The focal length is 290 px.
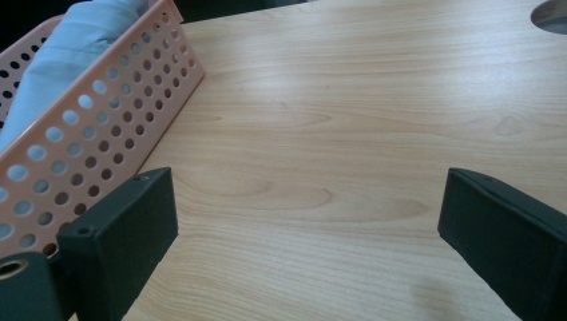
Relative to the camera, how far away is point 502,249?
6.9 centimetres

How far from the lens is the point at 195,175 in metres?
0.220

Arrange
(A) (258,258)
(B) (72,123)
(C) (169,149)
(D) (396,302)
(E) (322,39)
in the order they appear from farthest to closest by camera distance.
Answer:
(E) (322,39) → (C) (169,149) → (B) (72,123) → (A) (258,258) → (D) (396,302)

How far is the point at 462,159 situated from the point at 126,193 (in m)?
0.162

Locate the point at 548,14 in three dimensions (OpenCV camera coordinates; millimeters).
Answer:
(187, -103, 204)

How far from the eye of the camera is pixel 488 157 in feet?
0.506

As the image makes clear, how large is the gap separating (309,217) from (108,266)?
0.391ft

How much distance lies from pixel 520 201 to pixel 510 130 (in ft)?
0.387

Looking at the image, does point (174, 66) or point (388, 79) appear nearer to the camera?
point (388, 79)

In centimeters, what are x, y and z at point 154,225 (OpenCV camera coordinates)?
(-3.5, 1.8, 7.9)

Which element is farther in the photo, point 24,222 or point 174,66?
point 174,66

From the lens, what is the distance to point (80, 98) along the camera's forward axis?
199mm

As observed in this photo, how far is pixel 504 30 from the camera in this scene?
20.7 centimetres

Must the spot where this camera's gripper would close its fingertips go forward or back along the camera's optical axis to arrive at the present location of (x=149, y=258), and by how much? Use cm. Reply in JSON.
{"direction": "back", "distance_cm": 3.6}

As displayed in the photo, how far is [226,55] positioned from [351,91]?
16.5 cm

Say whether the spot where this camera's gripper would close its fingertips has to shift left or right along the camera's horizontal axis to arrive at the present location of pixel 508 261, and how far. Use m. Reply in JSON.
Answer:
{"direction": "right", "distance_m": 0.044}

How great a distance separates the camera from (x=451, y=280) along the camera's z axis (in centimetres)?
12.7

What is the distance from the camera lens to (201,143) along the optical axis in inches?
9.51

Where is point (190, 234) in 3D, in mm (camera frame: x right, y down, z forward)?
(-60, 48, 188)

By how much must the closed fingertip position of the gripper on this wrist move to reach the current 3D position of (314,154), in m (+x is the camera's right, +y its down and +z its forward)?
(0.012, -0.010, 0.082)

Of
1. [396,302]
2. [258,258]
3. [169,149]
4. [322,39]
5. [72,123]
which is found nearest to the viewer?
[396,302]

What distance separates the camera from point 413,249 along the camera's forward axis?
13.9 centimetres

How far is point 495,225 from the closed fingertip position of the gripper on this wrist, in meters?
0.061

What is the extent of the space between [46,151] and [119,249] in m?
0.162

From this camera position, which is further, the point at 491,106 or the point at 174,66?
the point at 174,66

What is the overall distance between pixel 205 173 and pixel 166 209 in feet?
0.443

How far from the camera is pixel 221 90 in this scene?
28.0 centimetres
